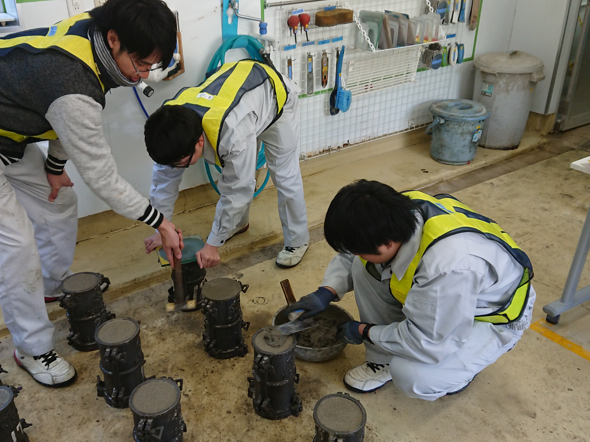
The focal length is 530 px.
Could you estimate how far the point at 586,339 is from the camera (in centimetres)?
234

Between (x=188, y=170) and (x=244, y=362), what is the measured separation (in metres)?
1.40

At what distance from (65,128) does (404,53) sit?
2731mm

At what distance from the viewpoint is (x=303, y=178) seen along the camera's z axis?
3766 mm

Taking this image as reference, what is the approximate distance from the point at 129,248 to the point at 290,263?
914 mm

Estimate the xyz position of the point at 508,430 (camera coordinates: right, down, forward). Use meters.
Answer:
(0.75, 0.74, 1.91)

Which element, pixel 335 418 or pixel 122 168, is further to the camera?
pixel 122 168

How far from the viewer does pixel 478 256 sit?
162cm

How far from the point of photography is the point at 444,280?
1593 millimetres

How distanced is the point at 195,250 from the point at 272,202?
1114 mm

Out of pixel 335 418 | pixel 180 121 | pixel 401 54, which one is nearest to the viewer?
pixel 335 418

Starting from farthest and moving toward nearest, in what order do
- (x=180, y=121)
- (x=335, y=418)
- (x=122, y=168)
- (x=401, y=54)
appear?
(x=401, y=54) > (x=122, y=168) > (x=180, y=121) > (x=335, y=418)

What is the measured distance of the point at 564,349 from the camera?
7.49ft

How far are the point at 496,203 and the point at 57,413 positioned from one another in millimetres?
2820

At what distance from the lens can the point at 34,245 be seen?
1932mm

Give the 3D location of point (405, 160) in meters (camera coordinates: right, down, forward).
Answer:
(0.84, -0.47, 4.11)

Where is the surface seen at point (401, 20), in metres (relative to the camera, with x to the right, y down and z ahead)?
(0.68, -1.29, 3.41)

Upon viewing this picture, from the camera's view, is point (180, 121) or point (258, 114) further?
point (258, 114)

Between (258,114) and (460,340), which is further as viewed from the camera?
(258,114)

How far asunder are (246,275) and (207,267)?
0.40 metres

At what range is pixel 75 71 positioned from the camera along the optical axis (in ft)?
5.33

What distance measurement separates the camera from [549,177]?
3.83 meters

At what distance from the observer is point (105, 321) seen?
2171 mm
